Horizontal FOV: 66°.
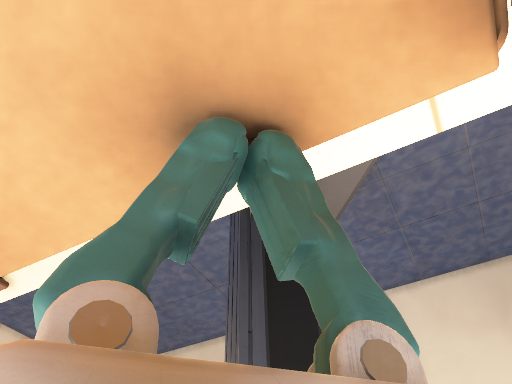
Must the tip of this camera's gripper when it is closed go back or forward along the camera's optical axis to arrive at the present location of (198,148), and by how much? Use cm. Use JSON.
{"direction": "back", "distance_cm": 2.0}

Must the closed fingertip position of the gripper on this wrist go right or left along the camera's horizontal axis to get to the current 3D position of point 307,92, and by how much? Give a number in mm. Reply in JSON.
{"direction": "right", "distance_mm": 18}

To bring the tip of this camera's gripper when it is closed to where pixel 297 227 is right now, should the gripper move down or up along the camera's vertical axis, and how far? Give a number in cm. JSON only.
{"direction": "down", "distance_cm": 2.1}

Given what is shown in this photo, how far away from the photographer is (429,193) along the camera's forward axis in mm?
1403

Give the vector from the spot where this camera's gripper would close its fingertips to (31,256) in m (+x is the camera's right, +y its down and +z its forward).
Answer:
(-0.085, 0.038, 0.033)

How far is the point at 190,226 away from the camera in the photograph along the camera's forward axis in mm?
86

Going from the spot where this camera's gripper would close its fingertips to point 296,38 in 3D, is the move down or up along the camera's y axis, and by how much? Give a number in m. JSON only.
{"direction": "up", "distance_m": 0.026}

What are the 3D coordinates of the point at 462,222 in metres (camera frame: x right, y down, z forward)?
(0.793, 0.117, 1.512)

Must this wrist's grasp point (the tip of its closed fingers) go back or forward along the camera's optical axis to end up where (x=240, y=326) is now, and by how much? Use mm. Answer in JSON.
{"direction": "forward", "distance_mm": 601}

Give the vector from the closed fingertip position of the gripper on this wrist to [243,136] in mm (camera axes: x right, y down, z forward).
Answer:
(1, -3, -13)

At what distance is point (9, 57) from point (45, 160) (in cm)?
3.4

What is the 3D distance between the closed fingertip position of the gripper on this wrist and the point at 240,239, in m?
0.764

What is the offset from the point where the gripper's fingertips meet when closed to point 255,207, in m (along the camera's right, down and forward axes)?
(0.004, 0.017, -0.011)

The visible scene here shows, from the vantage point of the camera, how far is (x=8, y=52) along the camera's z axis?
0.100 metres

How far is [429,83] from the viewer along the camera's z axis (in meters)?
0.108

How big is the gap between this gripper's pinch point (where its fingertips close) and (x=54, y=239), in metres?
0.083

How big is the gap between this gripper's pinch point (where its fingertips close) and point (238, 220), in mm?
830

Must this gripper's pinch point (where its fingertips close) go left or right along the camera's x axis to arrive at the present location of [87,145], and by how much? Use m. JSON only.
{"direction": "left", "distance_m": 0.047}

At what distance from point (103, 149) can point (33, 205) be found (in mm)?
38
